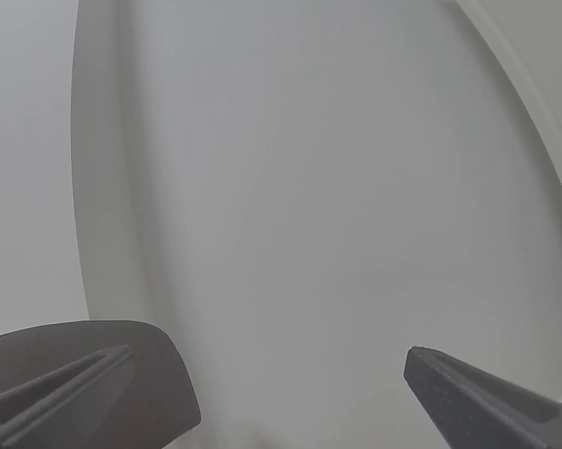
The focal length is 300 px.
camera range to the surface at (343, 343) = 69.8cm
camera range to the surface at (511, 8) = 52.0cm
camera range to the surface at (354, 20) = 88.5cm
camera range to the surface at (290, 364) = 68.4cm
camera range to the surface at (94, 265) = 47.5cm
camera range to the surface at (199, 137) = 78.0cm
